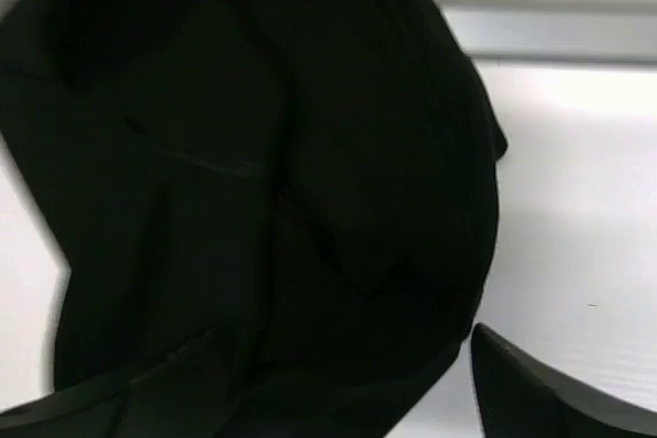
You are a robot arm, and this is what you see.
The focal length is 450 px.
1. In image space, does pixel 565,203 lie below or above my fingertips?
In the photo, pixel 565,203 is above the fingertips.
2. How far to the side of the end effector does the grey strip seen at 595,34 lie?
4.1 inches to the right, roughly.
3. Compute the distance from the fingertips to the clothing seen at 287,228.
I'd put it at 3.2 inches.
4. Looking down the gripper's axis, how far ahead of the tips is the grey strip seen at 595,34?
The grey strip seen at 595,34 is 4.8 inches ahead.
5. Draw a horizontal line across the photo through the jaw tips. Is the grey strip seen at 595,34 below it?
No.
